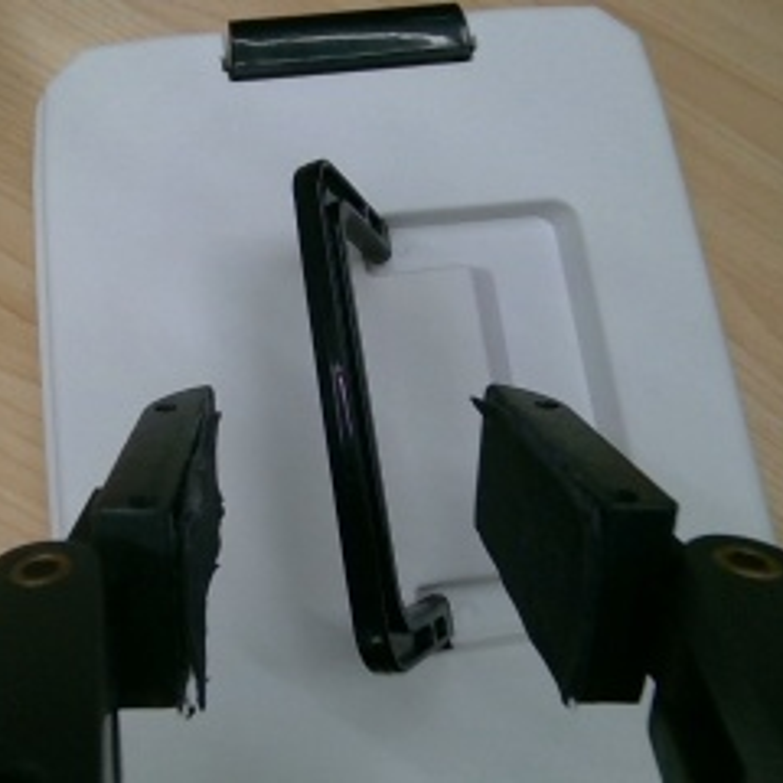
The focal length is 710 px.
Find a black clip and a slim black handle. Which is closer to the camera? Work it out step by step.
Black clip: pixel (347, 40), depth ≈ 19.2 cm
Slim black handle: pixel (347, 425), depth ≈ 13.5 cm
Depths: 13.5 < 19.2
Closer: slim black handle
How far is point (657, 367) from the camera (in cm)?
18.0
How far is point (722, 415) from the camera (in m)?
0.178
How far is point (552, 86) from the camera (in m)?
0.194
